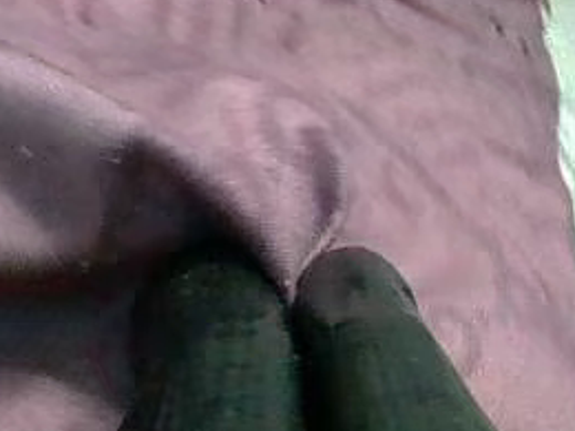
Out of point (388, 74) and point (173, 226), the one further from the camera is point (388, 74).
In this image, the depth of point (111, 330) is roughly 10.1 centimeters.
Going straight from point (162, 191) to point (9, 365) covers 2.6 centimeters.
